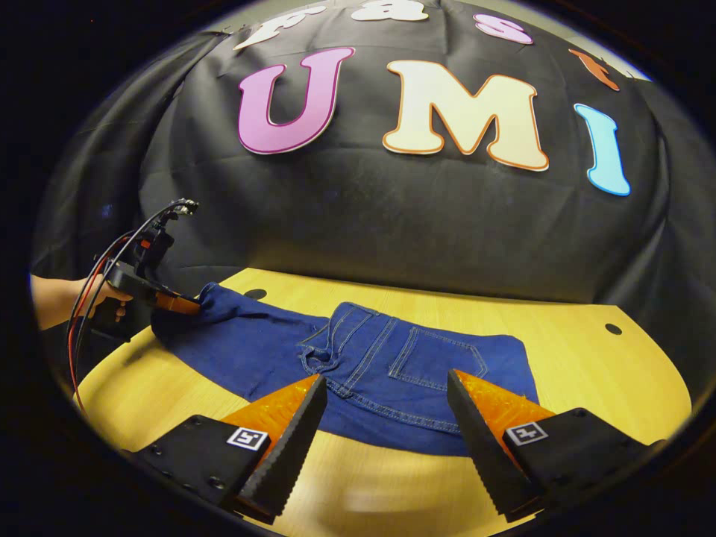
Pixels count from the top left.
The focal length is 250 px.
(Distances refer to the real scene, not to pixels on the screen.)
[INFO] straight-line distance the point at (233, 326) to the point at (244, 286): 195 mm
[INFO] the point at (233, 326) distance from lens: 402 mm
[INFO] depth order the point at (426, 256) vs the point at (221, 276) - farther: the point at (221, 276)
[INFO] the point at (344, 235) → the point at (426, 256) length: 190 mm
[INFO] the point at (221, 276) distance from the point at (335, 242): 436 mm
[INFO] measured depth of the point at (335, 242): 543 mm
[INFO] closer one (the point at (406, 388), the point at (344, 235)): the point at (406, 388)
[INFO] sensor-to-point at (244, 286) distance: 574 mm
